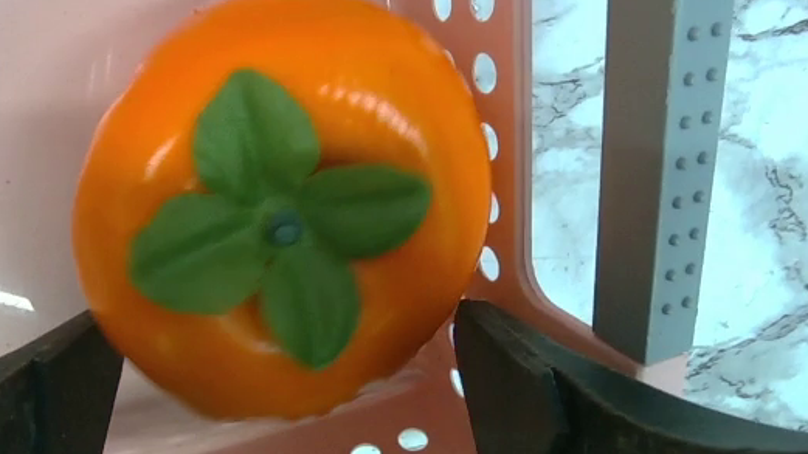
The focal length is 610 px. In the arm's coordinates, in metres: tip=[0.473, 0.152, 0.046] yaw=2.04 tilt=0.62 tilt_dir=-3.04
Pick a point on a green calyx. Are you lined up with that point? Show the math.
Green calyx: pixel (275, 233)
Where the gripper would land if lowered straight down: (289, 311)
Offset right in the image ≈ -0.010 m
Offset up in the image ≈ 0.031 m
Image right, in the arm's axes = (cos(yaw), sin(yaw)) = (cos(2.04), sin(2.04)) = (-0.452, 0.892)
Image up, in the arm's axes = (-sin(yaw), cos(yaw)) = (-0.892, -0.452)
Move = offset right * image right + offset up * image up = -0.010 * (-0.452, 0.892) + 0.031 * (-0.892, -0.452) = (-0.023, -0.023) m
Goal = tip + move = (0.473, 0.152) + (-0.023, -0.023) = (0.450, 0.129) m
Length of the move = sqrt((-0.023)^2 + (-0.023)^2) = 0.033 m
Lined up (within 0.02 m)? 0.033 >= 0.02, so no
